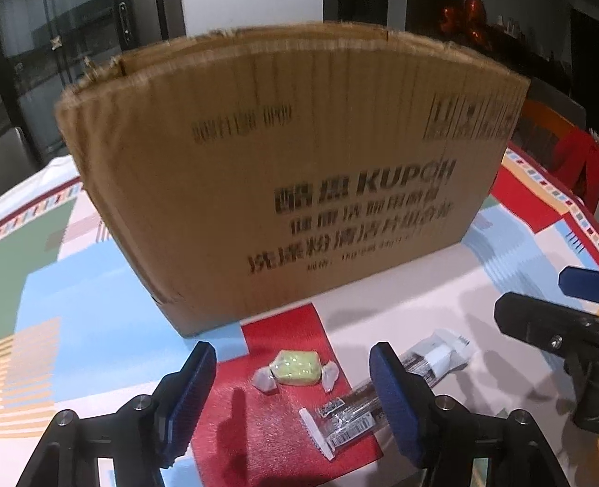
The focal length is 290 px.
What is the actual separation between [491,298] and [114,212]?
0.239 metres

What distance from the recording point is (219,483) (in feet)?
0.341

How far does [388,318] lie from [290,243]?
0.086m

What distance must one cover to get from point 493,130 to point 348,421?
17.6 cm

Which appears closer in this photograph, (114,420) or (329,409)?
(114,420)

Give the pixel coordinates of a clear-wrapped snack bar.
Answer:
[356, 410]

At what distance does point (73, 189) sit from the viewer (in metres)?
0.309

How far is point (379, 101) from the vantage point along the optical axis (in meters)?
0.095

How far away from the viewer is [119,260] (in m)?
0.211

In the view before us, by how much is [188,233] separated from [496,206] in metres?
0.306

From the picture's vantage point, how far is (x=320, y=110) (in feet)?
0.298

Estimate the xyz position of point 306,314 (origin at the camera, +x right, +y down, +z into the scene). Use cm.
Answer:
(0.5, 4.4, 17.3)

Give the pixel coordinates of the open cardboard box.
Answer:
(296, 161)

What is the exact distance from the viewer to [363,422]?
11.7 centimetres

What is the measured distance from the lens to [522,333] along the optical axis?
8.3 cm

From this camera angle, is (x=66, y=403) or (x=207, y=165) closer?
(x=207, y=165)

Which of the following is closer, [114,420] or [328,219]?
[114,420]

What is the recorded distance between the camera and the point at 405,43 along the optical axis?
7.55 inches

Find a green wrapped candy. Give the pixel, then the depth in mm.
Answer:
(296, 369), 143 mm

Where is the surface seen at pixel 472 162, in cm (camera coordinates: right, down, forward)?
(10.1, -5.0, 14.2)
